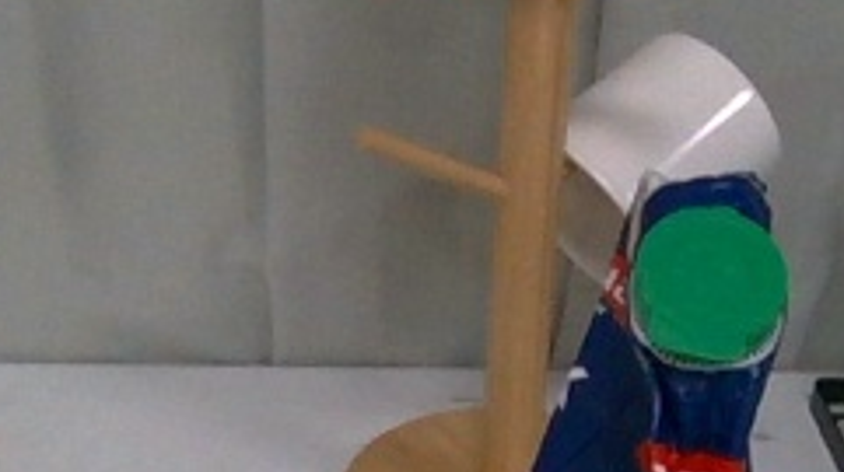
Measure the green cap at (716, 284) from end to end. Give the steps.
Physical span ≈ 2.9 cm
Opposite edges: (632, 284), (786, 284)
Span in pixels = 786 - 632 = 154 px
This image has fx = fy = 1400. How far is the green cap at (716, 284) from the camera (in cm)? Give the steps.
Distance from the camera = focal length × physical span / span in pixels = 1400 × 2.9 / 154 = 26.4 cm
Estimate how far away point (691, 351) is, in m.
0.250
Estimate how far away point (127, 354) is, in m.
0.623
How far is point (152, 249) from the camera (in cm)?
58.0
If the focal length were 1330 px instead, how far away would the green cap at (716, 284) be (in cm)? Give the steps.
Distance from the camera = focal length × physical span / span in pixels = 1330 × 2.9 / 154 = 25.0 cm
